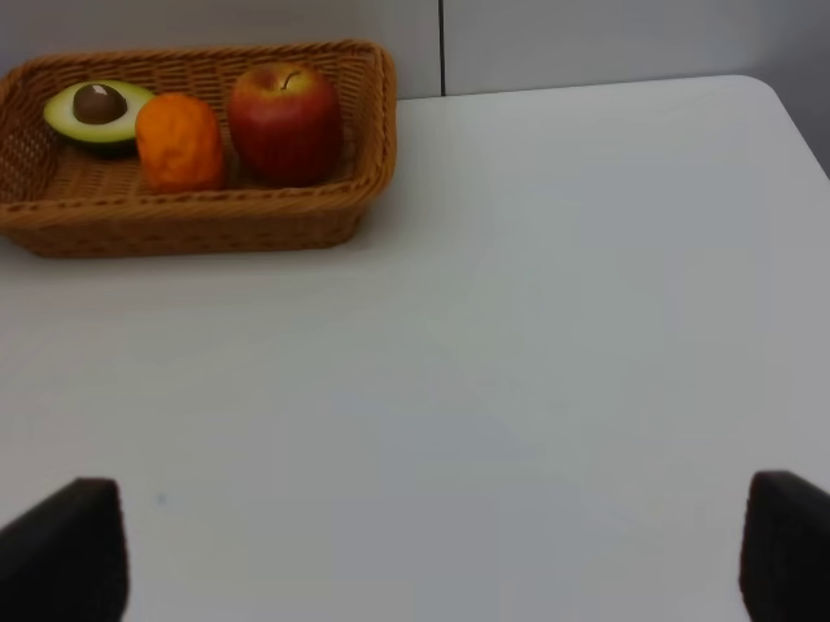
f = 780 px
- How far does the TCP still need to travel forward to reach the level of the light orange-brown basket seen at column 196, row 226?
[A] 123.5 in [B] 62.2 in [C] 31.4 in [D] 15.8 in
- [D] 15.8 in
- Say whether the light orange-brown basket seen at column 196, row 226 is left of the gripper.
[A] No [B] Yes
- [B] Yes
